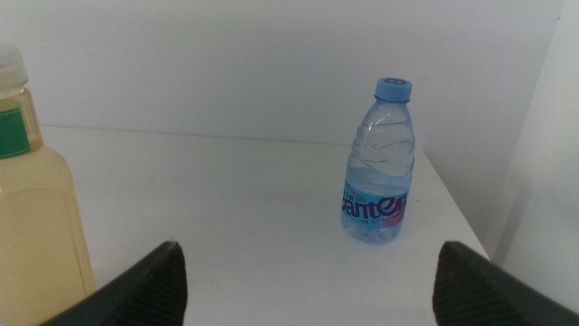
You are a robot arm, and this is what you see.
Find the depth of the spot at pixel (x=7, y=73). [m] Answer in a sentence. The spot at pixel (x=7, y=73) appears at a camera distance of 0.217 m.
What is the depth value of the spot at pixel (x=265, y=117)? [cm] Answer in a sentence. The distance from the camera to the spot at pixel (x=265, y=117) is 63.0 cm.
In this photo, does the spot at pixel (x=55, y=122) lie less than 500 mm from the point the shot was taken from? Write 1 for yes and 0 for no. 0
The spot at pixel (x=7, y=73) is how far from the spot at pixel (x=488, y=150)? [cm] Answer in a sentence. distance from the spot at pixel (x=488, y=150) to the spot at pixel (x=7, y=73) is roughly 61.4 cm
